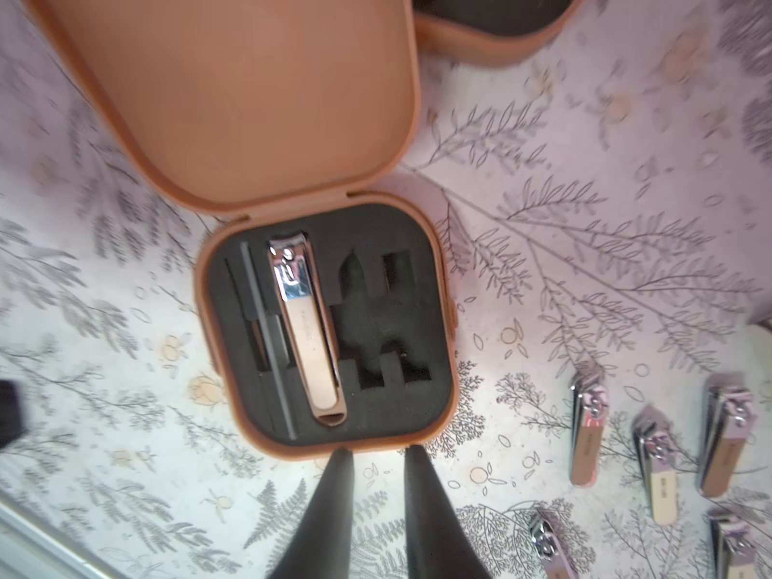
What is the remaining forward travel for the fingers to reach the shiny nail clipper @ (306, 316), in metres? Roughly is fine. About 0.06 metres.
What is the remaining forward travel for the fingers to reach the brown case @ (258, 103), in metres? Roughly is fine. About 0.07 metres.
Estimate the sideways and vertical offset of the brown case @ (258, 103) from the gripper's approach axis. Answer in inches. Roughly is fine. Left 2 inches; up 4 inches.
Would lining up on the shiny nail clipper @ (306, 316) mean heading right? No.
